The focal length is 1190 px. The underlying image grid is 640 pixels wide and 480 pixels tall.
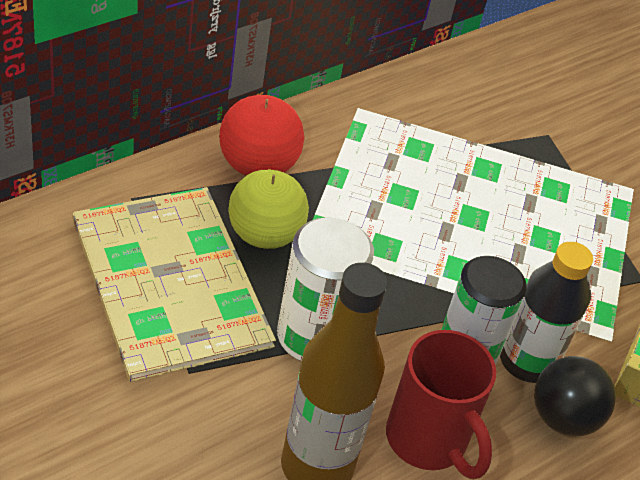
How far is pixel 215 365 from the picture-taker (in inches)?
39.72

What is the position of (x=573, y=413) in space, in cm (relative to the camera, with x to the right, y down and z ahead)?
(20.6, 14.1, 96.8)

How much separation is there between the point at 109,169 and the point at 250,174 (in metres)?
0.153

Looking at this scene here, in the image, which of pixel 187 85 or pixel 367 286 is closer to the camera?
pixel 367 286

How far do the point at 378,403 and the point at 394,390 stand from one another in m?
0.021

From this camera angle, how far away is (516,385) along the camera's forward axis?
3.414 feet

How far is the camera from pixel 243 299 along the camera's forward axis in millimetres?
1047

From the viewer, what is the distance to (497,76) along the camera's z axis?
1324 millimetres

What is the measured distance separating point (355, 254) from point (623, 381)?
272 mm

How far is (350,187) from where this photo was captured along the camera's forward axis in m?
1.173

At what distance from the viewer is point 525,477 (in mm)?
979

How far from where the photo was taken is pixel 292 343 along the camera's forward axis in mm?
1009

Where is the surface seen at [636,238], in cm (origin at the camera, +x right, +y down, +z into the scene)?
(31.4, -0.1, 118.3)

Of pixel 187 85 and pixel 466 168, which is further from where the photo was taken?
pixel 187 85

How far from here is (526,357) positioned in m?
1.023

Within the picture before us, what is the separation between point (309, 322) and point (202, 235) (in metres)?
0.166

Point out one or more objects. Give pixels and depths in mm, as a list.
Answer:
- bottle (338,383): 835 mm

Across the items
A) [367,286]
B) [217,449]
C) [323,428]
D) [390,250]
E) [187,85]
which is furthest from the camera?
[187,85]
